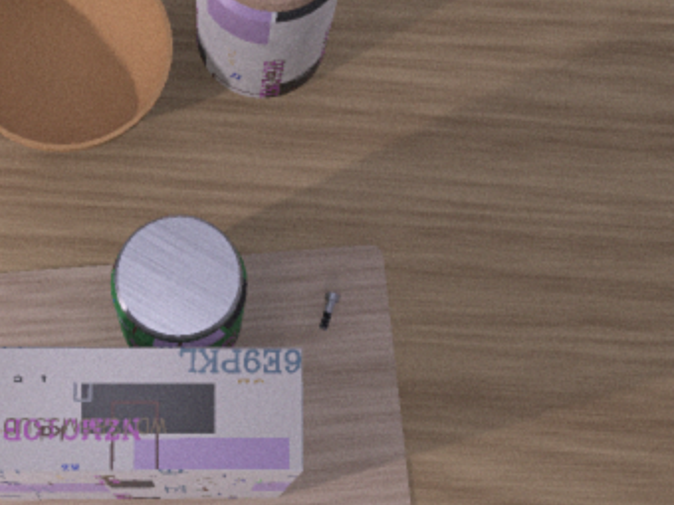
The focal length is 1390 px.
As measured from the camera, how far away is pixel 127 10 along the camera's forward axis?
881mm

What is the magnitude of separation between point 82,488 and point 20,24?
31.6cm

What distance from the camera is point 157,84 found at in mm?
857

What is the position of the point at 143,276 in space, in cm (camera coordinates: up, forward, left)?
(-1.3, 73.8, 10.2)

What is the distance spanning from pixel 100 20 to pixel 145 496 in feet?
0.997

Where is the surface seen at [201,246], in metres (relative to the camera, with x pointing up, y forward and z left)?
(0.003, 0.744, 0.073)

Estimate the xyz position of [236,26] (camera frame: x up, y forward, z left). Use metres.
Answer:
(0.126, 0.787, 0.056)

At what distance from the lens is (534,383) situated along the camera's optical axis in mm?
870

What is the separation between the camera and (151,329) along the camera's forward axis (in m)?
0.732

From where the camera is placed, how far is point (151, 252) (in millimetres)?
741

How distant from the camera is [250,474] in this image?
0.641 m

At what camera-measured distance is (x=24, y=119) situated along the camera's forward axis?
2.840ft

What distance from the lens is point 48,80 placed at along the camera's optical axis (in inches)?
34.66

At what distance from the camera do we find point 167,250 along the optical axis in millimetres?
742
